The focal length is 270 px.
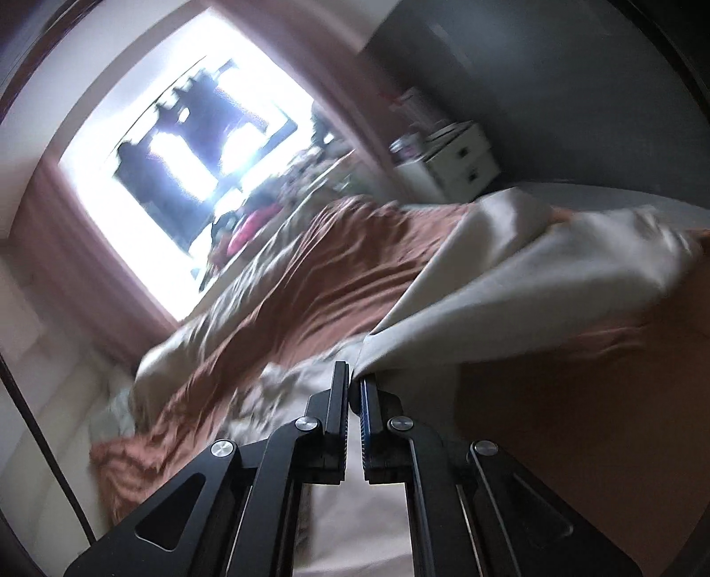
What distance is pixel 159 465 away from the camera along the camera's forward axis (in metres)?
0.595

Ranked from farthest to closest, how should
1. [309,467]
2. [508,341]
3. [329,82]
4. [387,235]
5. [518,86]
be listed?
[329,82]
[518,86]
[387,235]
[508,341]
[309,467]

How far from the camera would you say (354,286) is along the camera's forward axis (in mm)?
557

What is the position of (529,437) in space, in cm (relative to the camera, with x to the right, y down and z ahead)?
(12.4, 10.0, 15.4)

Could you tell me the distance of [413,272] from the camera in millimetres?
446

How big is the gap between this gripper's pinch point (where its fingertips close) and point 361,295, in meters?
0.392

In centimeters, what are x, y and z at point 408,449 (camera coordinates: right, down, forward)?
(1.5, 4.2, 6.9)

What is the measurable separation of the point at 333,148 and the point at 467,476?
1.863 metres

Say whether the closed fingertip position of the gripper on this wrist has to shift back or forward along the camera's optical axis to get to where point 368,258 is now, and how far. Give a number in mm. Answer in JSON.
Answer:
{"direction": "forward", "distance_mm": 450}

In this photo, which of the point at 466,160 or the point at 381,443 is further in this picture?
the point at 466,160

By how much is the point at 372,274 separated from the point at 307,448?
47.7 cm

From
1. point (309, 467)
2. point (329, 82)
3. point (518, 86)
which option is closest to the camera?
point (309, 467)

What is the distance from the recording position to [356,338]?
415mm

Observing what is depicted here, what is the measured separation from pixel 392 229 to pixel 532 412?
0.473 m

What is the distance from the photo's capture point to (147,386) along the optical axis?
35.00 inches

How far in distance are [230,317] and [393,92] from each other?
1404mm

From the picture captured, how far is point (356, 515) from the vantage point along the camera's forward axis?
0.198m

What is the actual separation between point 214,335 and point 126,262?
0.921 meters

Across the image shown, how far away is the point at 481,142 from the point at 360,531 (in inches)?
57.42

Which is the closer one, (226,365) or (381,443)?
(381,443)

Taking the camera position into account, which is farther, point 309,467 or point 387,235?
point 387,235

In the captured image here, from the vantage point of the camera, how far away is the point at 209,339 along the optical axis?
933mm

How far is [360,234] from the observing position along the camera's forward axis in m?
0.616

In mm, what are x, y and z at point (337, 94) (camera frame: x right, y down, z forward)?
(-99, -1068, 1185)

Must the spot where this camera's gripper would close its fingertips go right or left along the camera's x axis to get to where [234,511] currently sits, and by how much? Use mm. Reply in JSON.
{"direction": "left", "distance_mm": 31}

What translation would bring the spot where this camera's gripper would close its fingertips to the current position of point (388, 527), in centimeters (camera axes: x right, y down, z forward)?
(2.5, 14.9, 4.1)

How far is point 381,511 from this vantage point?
0.187 m
